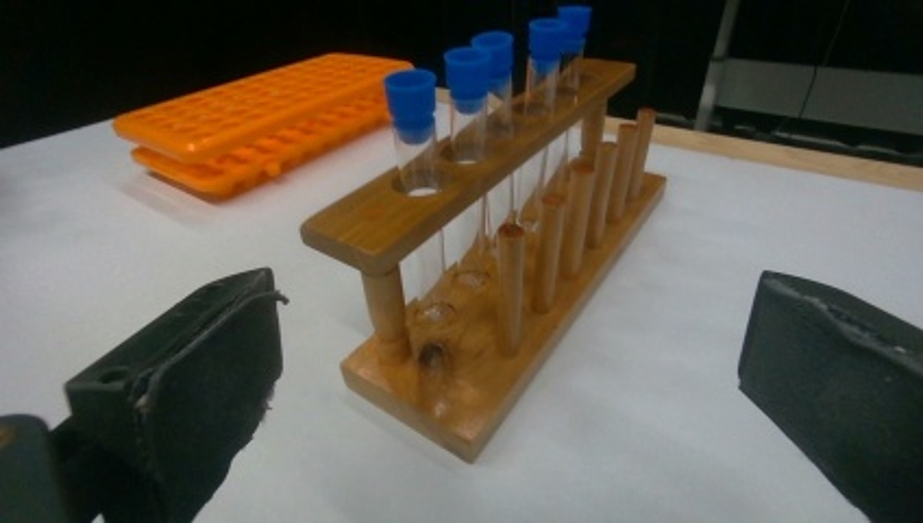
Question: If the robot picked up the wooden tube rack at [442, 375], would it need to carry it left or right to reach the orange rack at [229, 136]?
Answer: Left.

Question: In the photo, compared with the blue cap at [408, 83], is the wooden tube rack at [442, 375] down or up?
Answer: Down.

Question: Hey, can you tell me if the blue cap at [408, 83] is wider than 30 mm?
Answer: No.

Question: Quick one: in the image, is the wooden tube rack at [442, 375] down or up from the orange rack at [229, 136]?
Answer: Down.

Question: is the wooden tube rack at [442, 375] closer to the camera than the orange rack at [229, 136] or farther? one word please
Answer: Closer.

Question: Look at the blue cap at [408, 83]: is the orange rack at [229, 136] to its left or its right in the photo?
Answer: Left.

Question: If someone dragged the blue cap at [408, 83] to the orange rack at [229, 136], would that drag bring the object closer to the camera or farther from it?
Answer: Farther.

